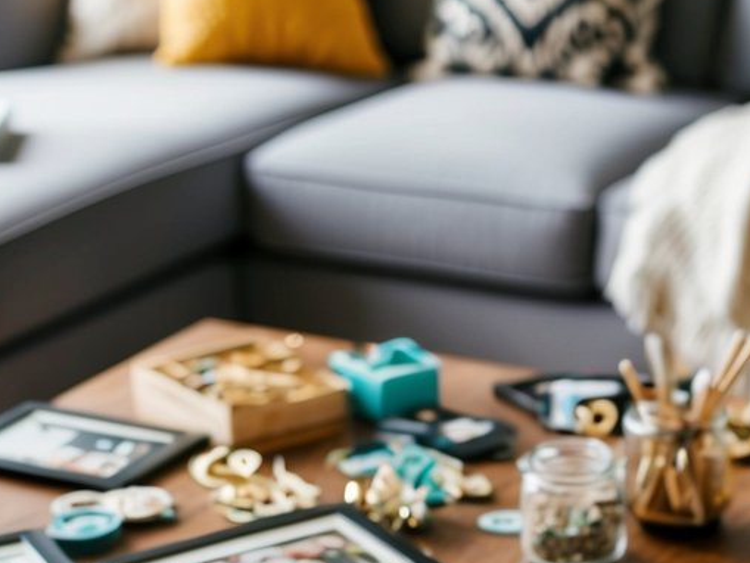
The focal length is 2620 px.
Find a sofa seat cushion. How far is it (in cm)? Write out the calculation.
Location: (461, 180)
Opposite edges: (249, 205), (718, 105)
Size in pixels = √((718 − 249)² + (205 − 105)²) = 480 px
Physical size ≈ 68.1 cm
Distance from the camera = focal length × physical size ÷ size in pixels = 2620 × 68.1 ÷ 480 = 371.7 cm
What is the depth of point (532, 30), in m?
4.12
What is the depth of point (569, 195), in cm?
357.1
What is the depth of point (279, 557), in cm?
246.0
